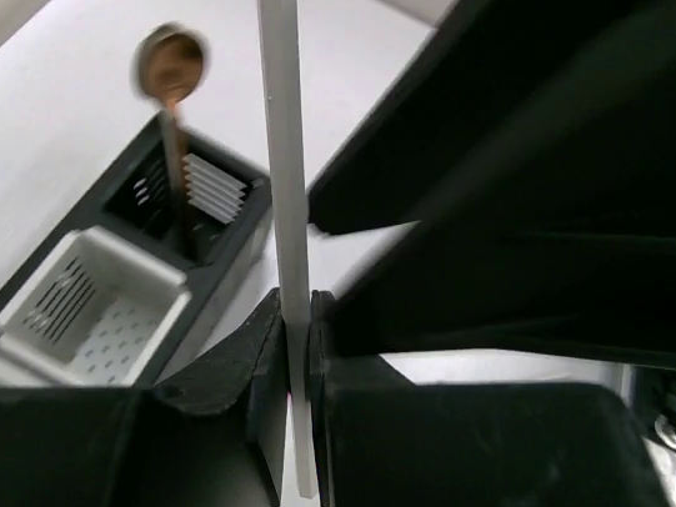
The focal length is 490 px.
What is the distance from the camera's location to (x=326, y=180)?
0.372 feet

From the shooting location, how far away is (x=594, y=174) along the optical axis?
0.067 m

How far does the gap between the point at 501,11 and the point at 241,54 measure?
0.506 meters

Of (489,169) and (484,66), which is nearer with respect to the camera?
(489,169)

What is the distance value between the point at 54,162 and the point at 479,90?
0.454 metres

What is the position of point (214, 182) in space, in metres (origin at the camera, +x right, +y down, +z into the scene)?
(-0.095, -0.054, 0.369)

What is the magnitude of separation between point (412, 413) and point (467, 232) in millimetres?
46

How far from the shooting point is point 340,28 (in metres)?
0.600

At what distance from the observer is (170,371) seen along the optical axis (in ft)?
0.988

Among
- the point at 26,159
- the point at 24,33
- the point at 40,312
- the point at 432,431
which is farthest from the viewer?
the point at 24,33

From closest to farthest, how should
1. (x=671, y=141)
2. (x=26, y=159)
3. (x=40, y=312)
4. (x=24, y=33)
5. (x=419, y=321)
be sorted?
(x=671, y=141)
(x=419, y=321)
(x=40, y=312)
(x=26, y=159)
(x=24, y=33)

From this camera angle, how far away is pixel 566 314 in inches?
3.42

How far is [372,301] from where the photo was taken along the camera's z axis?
0.082 meters

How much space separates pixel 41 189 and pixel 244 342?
1.397 ft

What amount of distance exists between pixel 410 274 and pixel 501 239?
0.015 metres

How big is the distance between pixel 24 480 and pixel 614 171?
73mm

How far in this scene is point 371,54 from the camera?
59.5cm

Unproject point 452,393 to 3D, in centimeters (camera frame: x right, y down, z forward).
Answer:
(0.8, 0.9, 3.3)

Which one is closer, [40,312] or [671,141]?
[671,141]

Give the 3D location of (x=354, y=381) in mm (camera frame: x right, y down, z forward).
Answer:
(3, 20, 79)

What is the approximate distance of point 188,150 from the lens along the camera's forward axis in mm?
347

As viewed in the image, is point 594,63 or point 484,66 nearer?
point 594,63

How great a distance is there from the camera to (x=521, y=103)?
107mm
